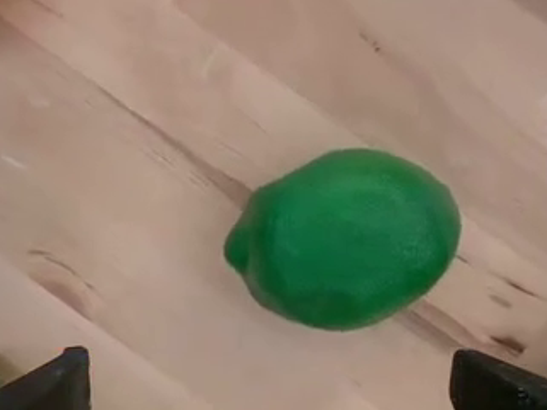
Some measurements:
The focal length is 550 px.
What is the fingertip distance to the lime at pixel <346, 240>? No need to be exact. 0.09 m
